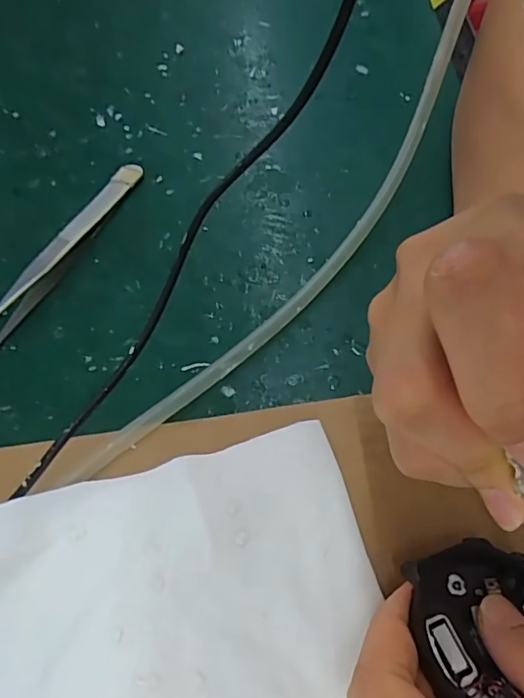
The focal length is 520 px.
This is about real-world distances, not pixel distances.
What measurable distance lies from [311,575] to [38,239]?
0.19m

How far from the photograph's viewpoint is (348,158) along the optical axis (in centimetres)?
27.4

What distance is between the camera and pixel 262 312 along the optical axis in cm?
22.6

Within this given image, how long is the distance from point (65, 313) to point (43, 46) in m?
0.19

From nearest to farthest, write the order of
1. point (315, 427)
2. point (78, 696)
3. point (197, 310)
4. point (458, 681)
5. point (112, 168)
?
point (458, 681)
point (78, 696)
point (315, 427)
point (197, 310)
point (112, 168)

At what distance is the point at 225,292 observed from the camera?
23.3 cm

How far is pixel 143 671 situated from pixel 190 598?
23 mm

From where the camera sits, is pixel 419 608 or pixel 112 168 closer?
pixel 419 608

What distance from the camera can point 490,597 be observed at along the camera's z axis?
0.14m

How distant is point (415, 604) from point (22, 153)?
27.4 cm

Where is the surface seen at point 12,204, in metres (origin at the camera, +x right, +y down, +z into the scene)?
(-0.113, -0.065, 0.267)

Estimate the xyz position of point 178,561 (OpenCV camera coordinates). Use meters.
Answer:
(-0.026, 0.068, 0.165)

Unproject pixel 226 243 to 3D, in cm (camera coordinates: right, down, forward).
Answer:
(-1.5, -4.6, 24.7)

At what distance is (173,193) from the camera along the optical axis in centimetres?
26.6

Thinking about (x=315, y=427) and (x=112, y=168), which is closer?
(x=315, y=427)

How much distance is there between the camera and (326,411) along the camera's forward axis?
195 mm

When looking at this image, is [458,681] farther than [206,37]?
No

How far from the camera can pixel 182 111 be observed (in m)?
0.30

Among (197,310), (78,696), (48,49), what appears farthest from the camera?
(48,49)

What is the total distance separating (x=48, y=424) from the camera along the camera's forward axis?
0.20m

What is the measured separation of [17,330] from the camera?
0.23 meters

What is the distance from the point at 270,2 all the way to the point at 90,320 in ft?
0.83
